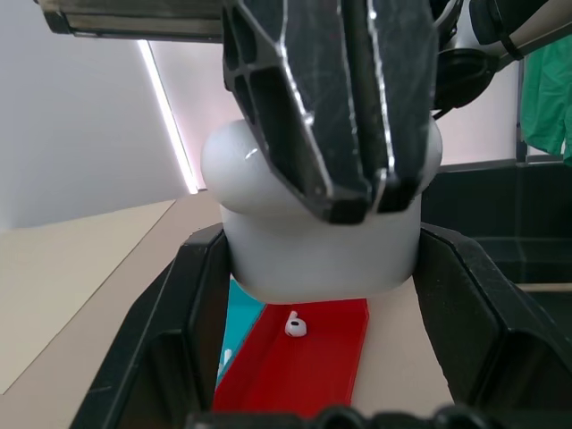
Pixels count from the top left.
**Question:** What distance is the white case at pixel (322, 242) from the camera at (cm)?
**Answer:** 8.5

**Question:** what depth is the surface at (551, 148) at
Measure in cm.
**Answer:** 88.6

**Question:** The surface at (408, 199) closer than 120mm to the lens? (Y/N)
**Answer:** Y.

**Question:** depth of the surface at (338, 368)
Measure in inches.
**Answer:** 9.5

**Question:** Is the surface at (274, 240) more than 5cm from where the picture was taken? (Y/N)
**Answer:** Y.

